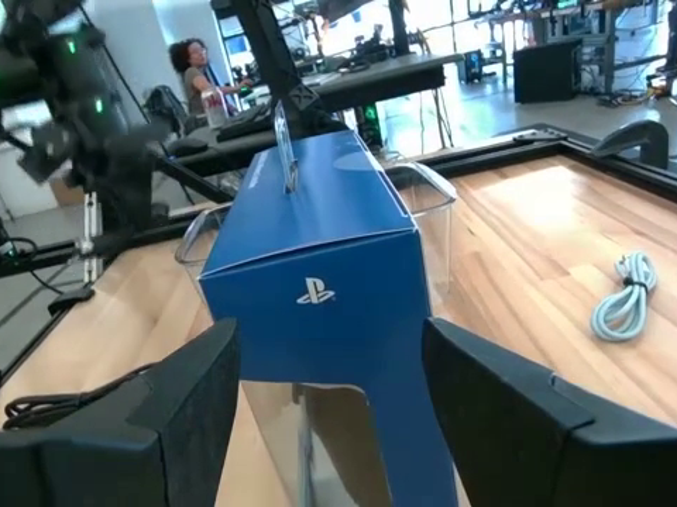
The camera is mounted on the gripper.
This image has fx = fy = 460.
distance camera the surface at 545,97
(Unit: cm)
Approx. 444.0 cm
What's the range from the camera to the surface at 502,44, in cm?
Approx. 463.6 cm
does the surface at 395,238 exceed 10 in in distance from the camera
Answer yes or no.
No
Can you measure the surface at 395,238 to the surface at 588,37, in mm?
Approx. 4888 mm
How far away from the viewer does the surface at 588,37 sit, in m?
Approx. 4.126 m
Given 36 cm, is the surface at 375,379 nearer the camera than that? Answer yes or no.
Yes
